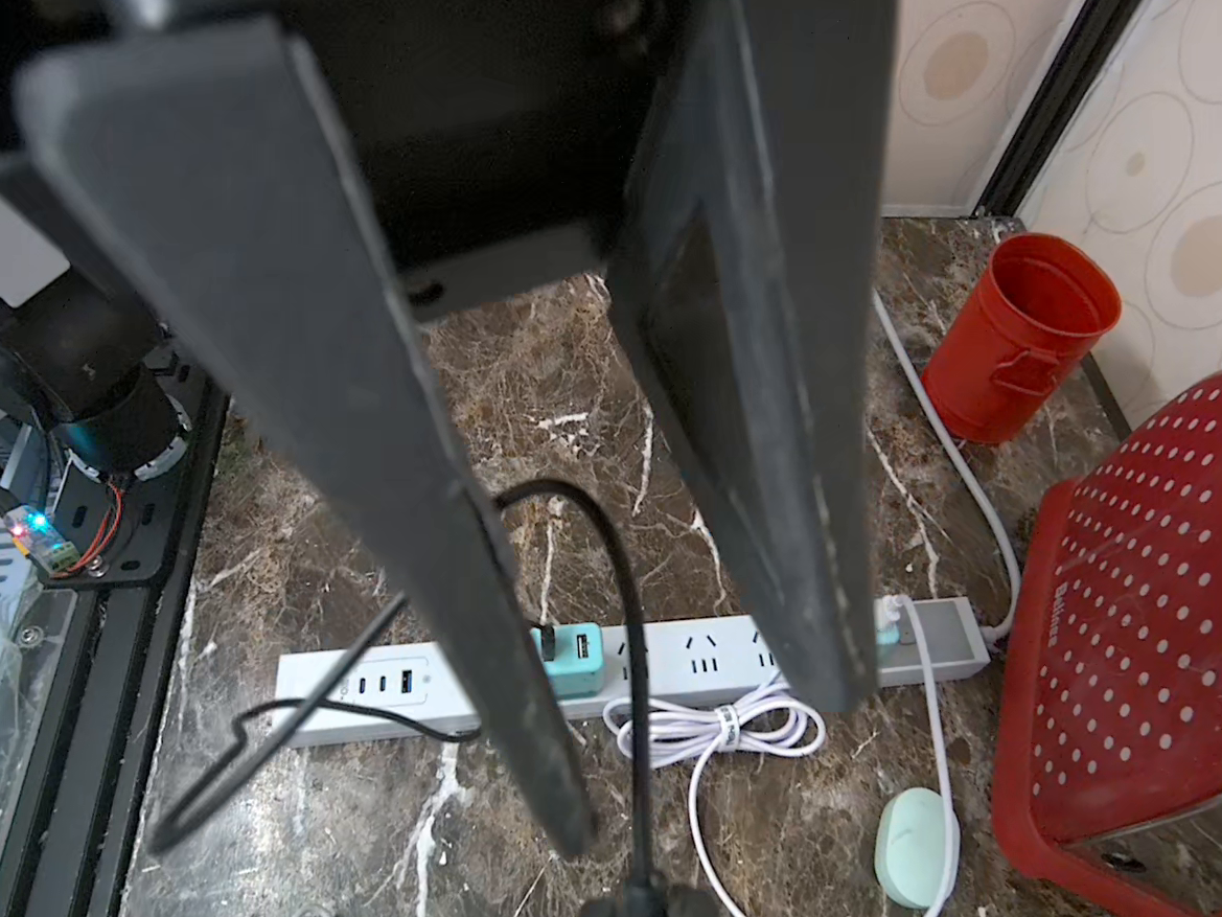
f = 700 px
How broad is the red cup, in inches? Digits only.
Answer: 3.4
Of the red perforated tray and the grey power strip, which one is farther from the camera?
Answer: grey power strip
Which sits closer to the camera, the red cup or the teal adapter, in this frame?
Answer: teal adapter
